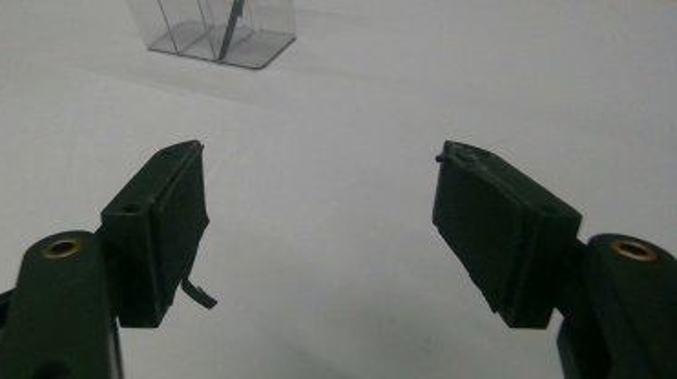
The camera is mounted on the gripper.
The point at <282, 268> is 0.0 centimeters above the work surface.
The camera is 14.9 centimeters above the work surface.
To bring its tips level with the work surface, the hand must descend 6.7 centimeters.
